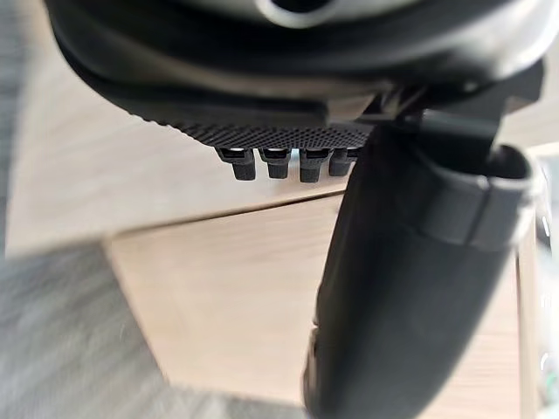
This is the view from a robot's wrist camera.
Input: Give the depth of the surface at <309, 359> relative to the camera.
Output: 8.5 cm
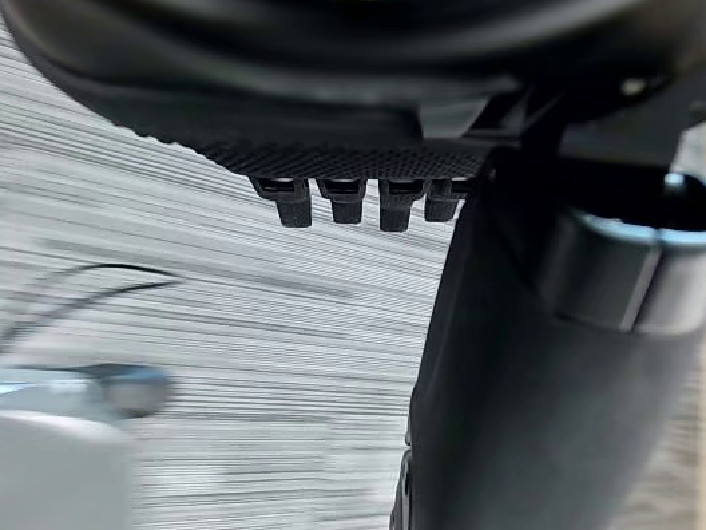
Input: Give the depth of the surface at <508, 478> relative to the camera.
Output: 6.0 cm
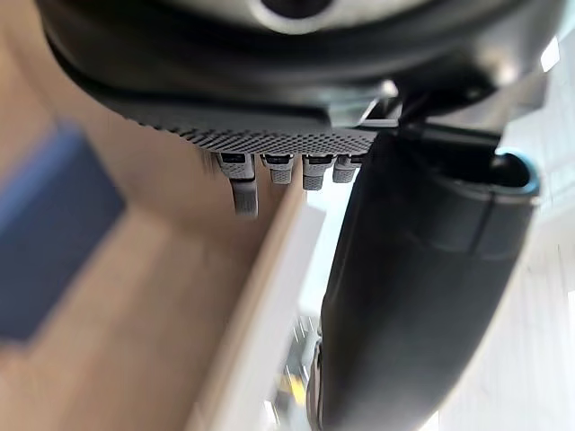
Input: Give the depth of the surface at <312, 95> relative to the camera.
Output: 4.7 cm
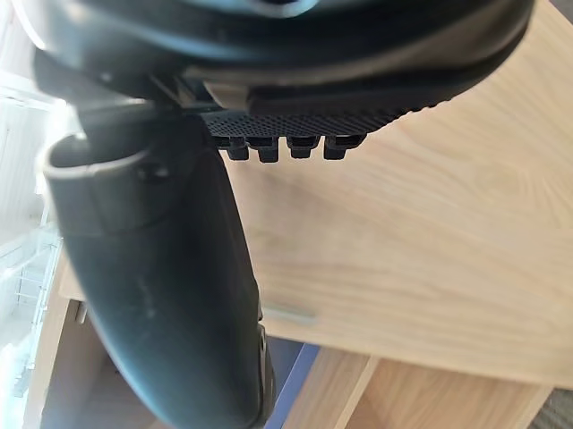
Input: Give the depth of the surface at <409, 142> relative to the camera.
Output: 28.1 cm
